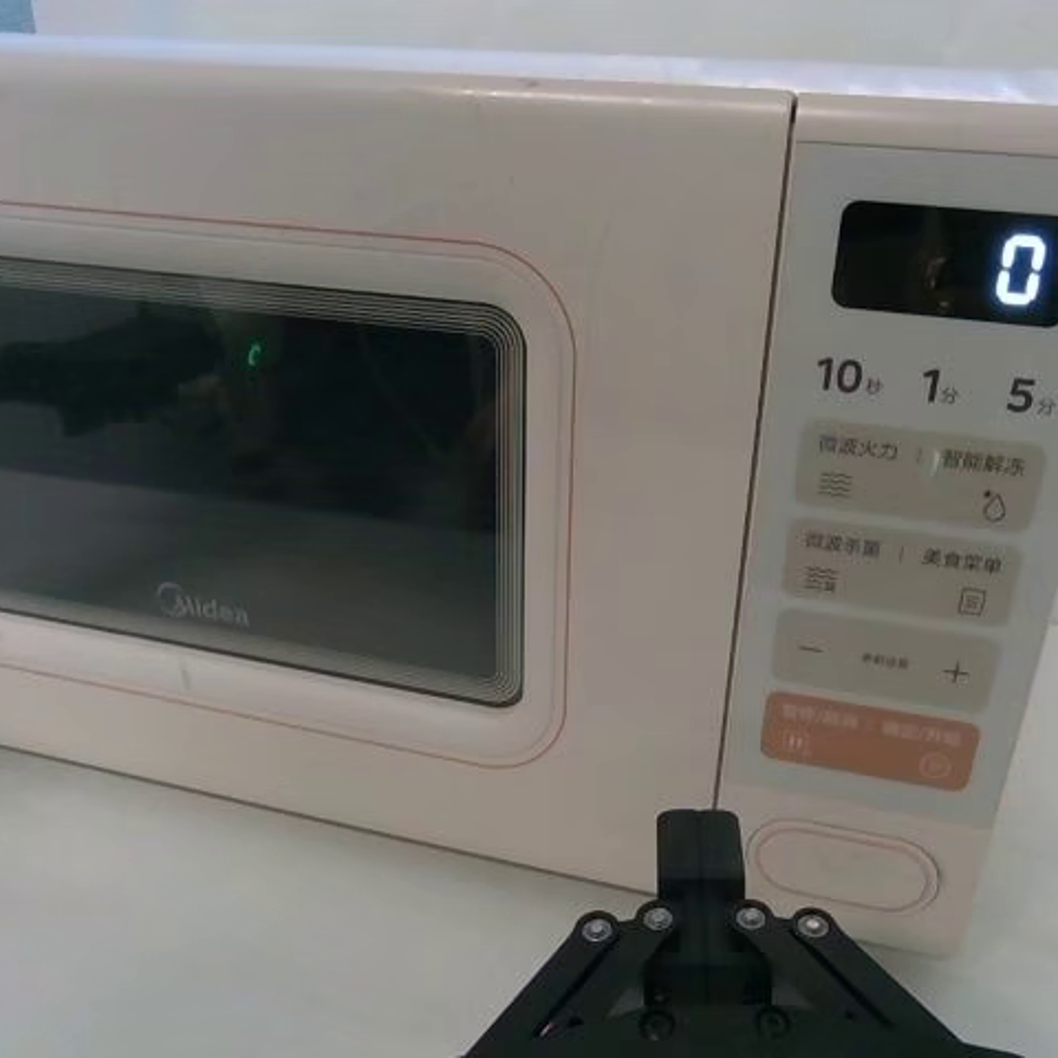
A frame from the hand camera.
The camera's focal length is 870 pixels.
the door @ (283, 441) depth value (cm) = 25
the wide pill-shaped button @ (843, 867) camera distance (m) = 0.26
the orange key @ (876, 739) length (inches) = 2
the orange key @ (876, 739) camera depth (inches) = 9
